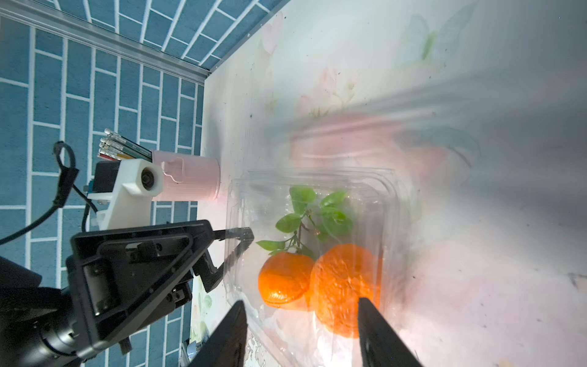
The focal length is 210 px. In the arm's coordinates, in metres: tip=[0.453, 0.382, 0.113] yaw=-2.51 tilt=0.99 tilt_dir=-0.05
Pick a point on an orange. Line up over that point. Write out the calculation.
Orange: pixel (343, 280)
Going straight down, the gripper lands at: (395, 270)
Error right in the image ≈ -0.009 m
Error up in the image ≈ 0.000 m
Image right, in the arm's axes = (cos(yaw), sin(yaw)) = (cos(-2.51), sin(-2.51)) = (-0.807, -0.590)
Image up, in the arm's axes = (-sin(yaw), cos(yaw)) = (0.590, -0.807)
Move = error right * image right + error up * image up = -0.009 * (-0.807, -0.590) + 0.000 * (0.590, -0.807) = (0.007, 0.005) m
Target = tip + move = (0.453, 0.382) + (0.007, 0.005) = (0.460, 0.387) m
Distance to move = sqrt(0.007^2 + 0.005^2) = 0.009 m
Lined up to begin with (within 0.02 m)? 0.009 < 0.02, so yes
